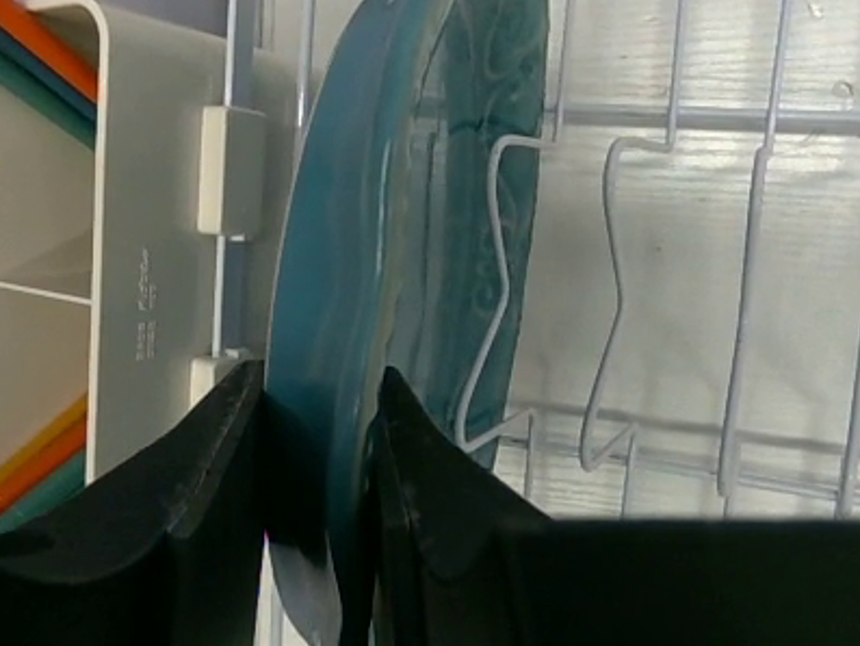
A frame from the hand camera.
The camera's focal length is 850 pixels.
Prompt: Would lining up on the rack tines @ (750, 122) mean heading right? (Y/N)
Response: Y

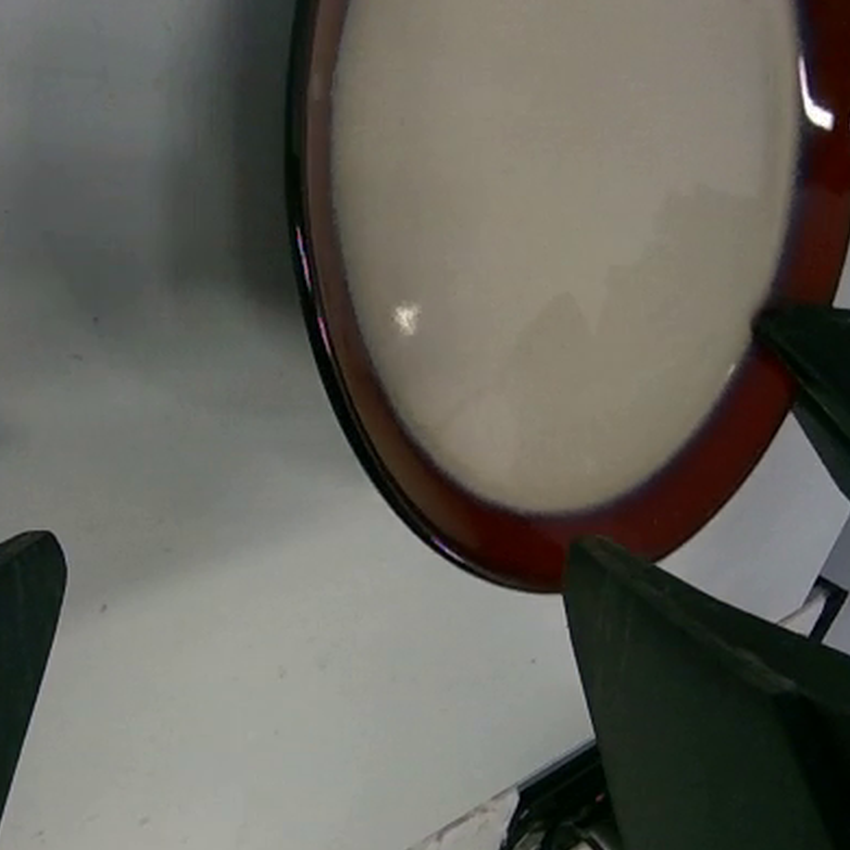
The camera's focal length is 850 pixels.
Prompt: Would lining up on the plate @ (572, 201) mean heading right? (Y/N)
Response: Y

